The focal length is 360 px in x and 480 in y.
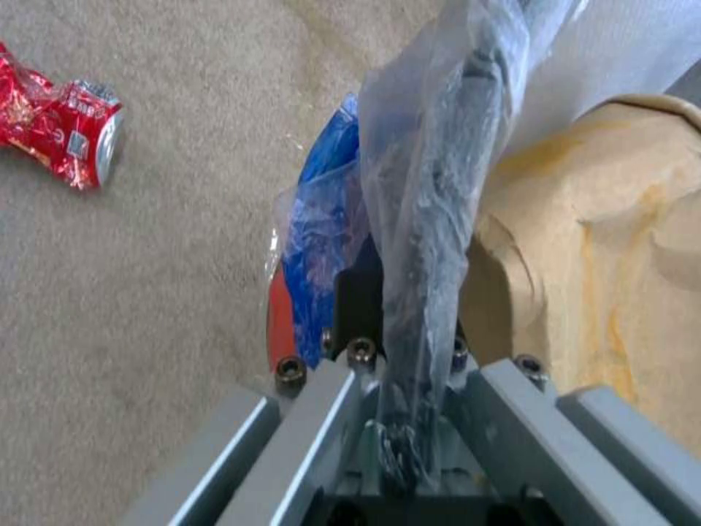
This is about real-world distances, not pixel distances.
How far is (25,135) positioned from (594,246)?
1.183 ft

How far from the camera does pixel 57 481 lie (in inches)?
10.57

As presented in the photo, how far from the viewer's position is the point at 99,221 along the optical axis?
1.054 feet

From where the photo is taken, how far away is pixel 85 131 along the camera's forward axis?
292 millimetres

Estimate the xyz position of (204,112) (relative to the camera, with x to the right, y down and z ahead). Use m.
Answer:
(-0.169, -0.129, 0.415)

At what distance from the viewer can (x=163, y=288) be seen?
34.7cm

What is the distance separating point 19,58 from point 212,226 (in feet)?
0.62

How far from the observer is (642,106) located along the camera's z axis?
113 millimetres

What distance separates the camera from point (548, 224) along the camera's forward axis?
0.10m

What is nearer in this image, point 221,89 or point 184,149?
point 184,149

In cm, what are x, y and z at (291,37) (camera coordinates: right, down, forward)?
(-8.8, -25.5, 54.4)

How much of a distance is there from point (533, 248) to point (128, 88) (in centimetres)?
40.3

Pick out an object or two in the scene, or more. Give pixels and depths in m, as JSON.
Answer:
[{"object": "crushed red soda can", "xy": [63, 134], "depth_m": 0.286}]

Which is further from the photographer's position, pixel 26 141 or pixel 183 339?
pixel 183 339

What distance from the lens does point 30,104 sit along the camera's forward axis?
0.27 m

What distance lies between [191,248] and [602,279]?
36.3cm

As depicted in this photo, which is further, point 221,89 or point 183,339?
point 221,89

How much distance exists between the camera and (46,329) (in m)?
0.28
